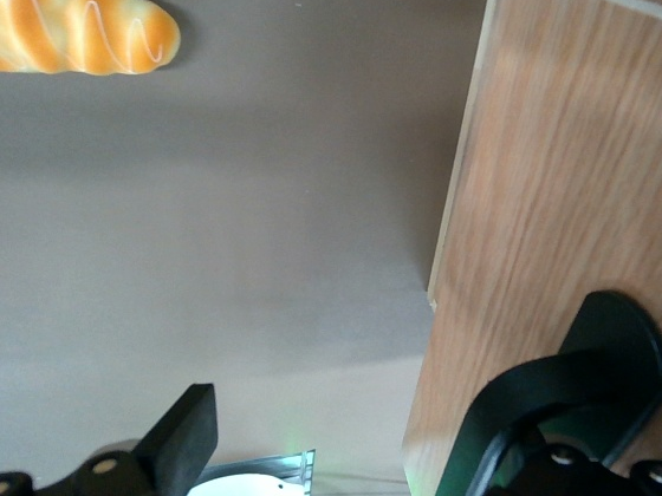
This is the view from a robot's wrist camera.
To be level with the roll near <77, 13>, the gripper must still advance 10.1 cm.
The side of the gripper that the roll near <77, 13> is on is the left.
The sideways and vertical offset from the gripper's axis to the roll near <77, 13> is 14.6 cm to the left and 14.6 cm up.
